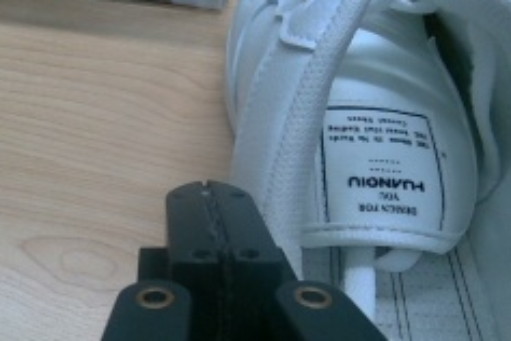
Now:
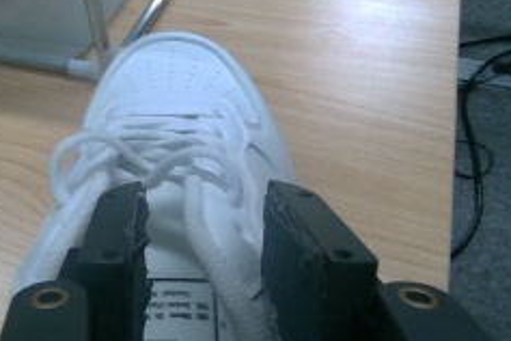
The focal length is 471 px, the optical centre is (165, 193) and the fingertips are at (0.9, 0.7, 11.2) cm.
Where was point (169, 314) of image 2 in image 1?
[388, 138]
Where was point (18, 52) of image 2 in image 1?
out of view
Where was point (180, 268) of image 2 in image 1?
[392, 100]
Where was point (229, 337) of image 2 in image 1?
[452, 166]
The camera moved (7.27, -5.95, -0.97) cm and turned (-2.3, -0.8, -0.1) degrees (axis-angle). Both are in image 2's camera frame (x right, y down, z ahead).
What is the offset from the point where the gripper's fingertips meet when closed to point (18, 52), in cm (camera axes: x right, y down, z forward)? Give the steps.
Same point in image 1: out of view, so can't triangulate
Estimated depth ≈ 33.2 cm
Right of the camera = (x - centre x) × depth / focal length = (18 - 165) × 33.2 / 471 = -10.4 cm
Down from the camera = (y - centre y) × depth / focal length = (52 - 193) × 33.2 / 471 = -9.9 cm
From the fingertips = (right, down, depth) - fingertips = (-10.4, -9.9, 33.2) - (0.9, 0.7, 11.2) = (-11.3, -10.6, 22.0) cm
If I closed now, would that point be between the fingertips? no
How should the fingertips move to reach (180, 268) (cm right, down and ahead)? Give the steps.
Same point in image 1: (392, 100)
Lens distortion: small
Without the rotation = (392, 100) rotated by (2.3, 0.8, 0.1) degrees = (402, 80)
Disparity in x = 402 - 180 = 222 px
Pixels from centre = 402 - 165 = 237 px
Depth = (focal length × move right - pixels from centre × move ahead) / disparity = (471 × 7.27 - 237 × (-0.97)) / 222 = (3424.17 - (-229.89)) / 222 = 3654.06 / 222 = 16.5 cm
Right of the camera = (x - centre x) × depth / focal length = (180 - 165) × 16.5 / 471 = 0.5 cm
Down from the camera = (y - centre y) × depth / focal length = (268 - 193) × 16.5 / 471 = 2.6 cm
From the fingertips = (right, down, depth) - fingertips = (0.5, 2.6, 16.5) - (0.9, 0.7, 11.2) = (-0.4, 1.9, 5.3) cm
If I closed now, would that point be between the fingertips? no
